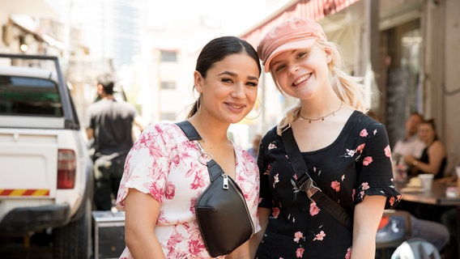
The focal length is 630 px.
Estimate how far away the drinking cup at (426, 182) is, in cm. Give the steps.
Opposite edges: (426, 173), (426, 191)
Real span ~ 16.8 cm
Span in the image = 191 - 173 = 18 px
Distance = focal length * real span / span in the image = 630 * 16.8 / 18 = 588.0 cm
